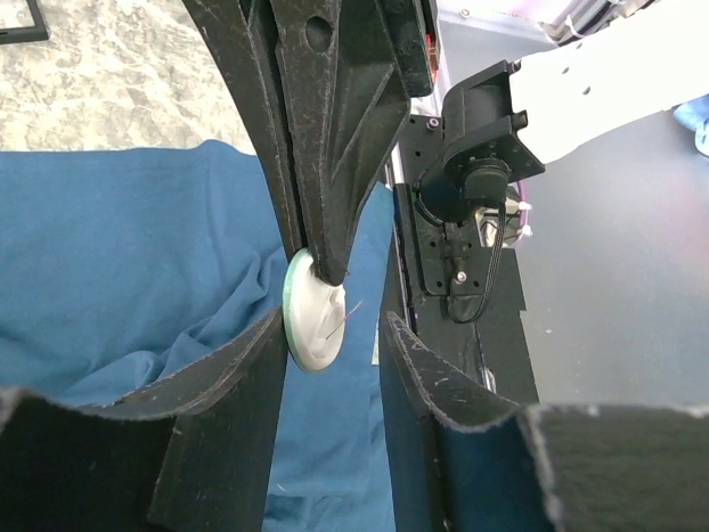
Q1. Has the surface at (455,414) got more than 20 centimetres of space between it and the camera? Write 1 for yes and 0 for no.
A1. 0

Q2. For this image, is the camera closer to the white disc at (312,321) or not, when compared with the surface at (178,217)? Write 1 for yes and 0 for no.
A2. 1

Q3. Camera-to-surface at (482,124) range? Roughly is fine. Spell it out.
A3. Thirty-two centimetres.

Q4. How far would I have to move to get from the surface at (277,299) to the white disc at (312,321) in a straight line? Roughly is fine. Spell it out.
A4. Twenty-three centimetres.

Q5. Which one is closer to the lens, the surface at (587,221) or the surface at (127,204), in this image?
A5. The surface at (127,204).

